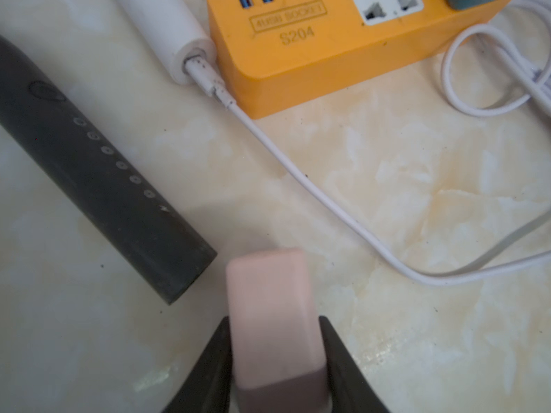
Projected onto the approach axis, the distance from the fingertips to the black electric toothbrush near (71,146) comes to 0.9 inches.
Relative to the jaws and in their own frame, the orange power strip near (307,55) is 0.5 inches right, 3.7 inches up and 1.9 inches forward.
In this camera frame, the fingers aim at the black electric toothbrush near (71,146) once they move up.
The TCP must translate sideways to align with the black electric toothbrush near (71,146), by 2.9 inches left.
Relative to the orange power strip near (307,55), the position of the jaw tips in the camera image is lower.
